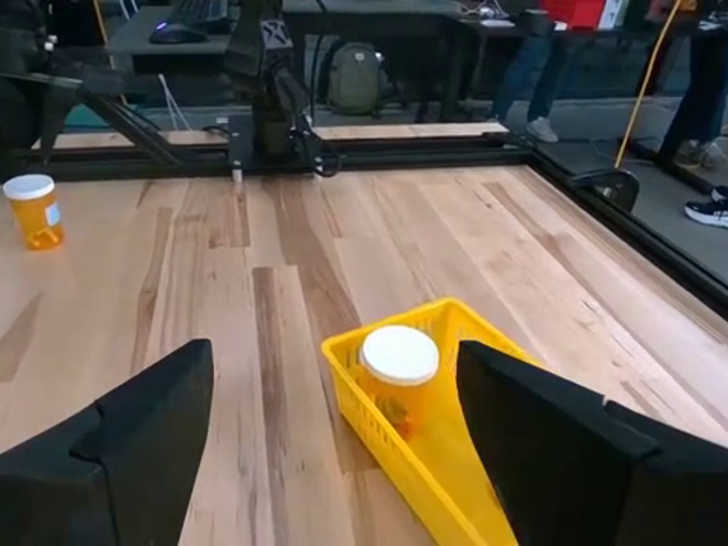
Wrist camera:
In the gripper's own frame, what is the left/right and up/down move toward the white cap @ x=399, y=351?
right by 5.1 centimetres, then down by 8.9 centimetres
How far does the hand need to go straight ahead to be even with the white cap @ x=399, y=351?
approximately 16.3 centimetres
